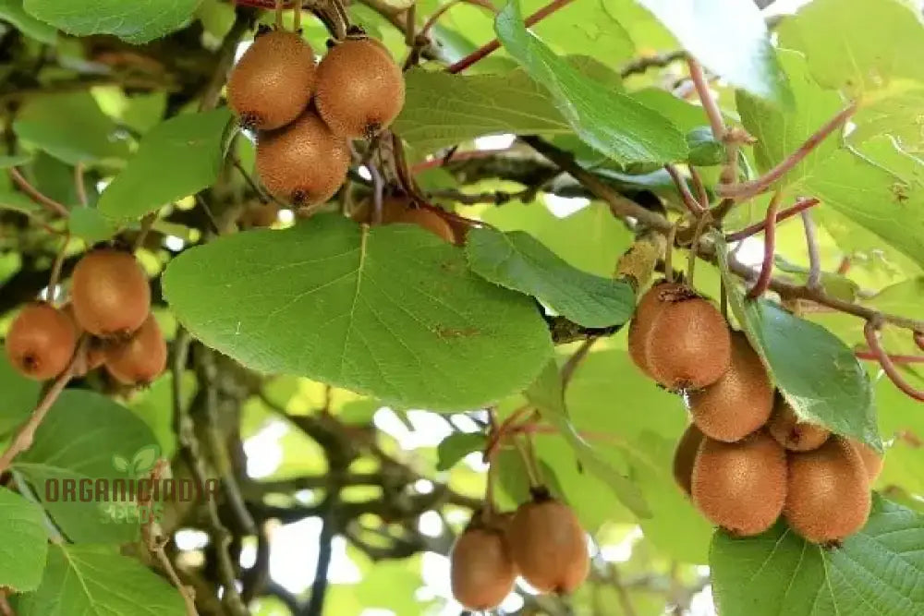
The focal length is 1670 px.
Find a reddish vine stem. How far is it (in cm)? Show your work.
Location: (788, 162)
Endpoints: (731, 197), (855, 110)
Span in pixels = √((855 − 731)² + (197 − 110)²) = 151 px
Actual span ≈ 7.9 cm
Distance from the camera = focal length × actual span ÷ span in pixels = 1670 × 7.9 ÷ 151 = 87.4 cm
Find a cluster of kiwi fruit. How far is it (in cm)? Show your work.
Location: (747, 428)
Endpoints: (639, 299), (841, 539)
Span in pixels = √((841 − 639)² + (539 − 299)²) = 314 px
Actual span ≈ 16.5 cm
Distance from the camera = focal length × actual span ÷ span in pixels = 1670 × 16.5 ÷ 314 = 87.8 cm
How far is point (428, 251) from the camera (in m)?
0.913
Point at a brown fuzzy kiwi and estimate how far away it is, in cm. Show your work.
Location: (735, 396)
Endpoints: (715, 439), (755, 352)
Span in pixels = √((755 − 715)² + (439 − 352)²) = 96 px
Actual span ≈ 5.0 cm
Distance from the camera = focal length × actual span ÷ span in pixels = 1670 × 5.0 ÷ 96 = 87.0 cm
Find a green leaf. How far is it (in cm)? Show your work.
Location: (360, 311)
Endpoints: (166, 272), (549, 350)
Span in pixels = √((549 − 166)² + (350 − 272)²) = 391 px
Actual span ≈ 20.5 cm
Distance from the camera = focal length × actual span ÷ span in pixels = 1670 × 20.5 ÷ 391 = 87.6 cm
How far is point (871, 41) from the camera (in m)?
0.849
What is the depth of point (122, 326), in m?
1.059
